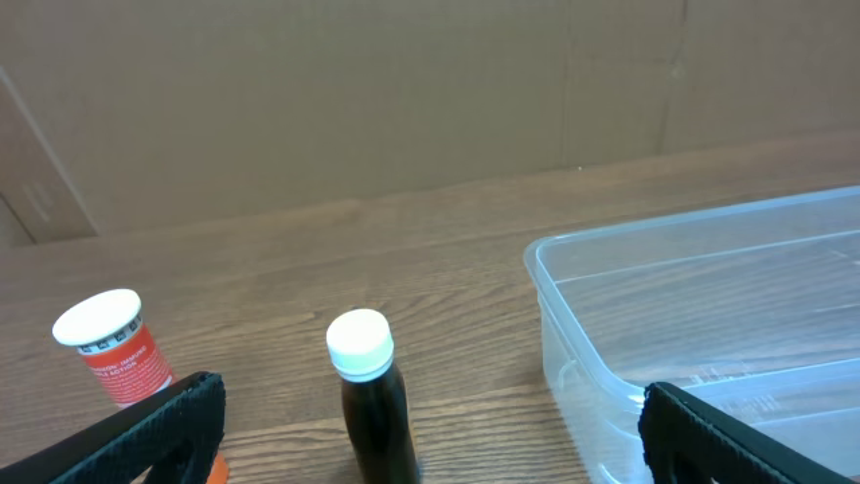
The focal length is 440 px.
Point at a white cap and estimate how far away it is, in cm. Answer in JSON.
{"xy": [359, 340], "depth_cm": 18.3}
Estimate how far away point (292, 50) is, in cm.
51.6
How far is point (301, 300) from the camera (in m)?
0.422
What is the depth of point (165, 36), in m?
0.498
